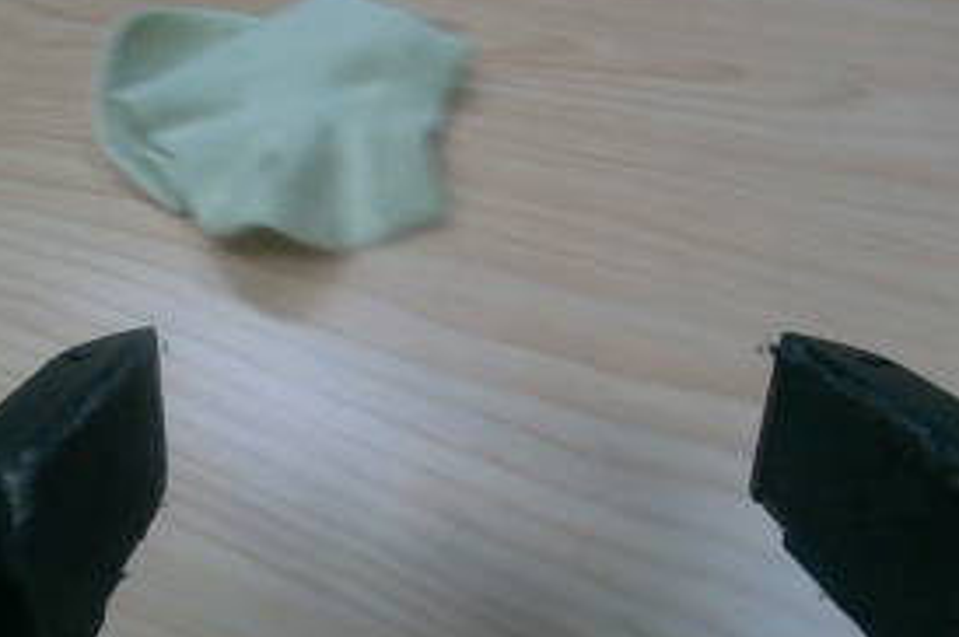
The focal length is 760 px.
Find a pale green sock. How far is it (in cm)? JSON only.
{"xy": [267, 120], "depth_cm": 20.4}
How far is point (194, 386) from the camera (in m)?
0.176
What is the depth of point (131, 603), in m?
0.148
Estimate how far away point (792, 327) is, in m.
0.168
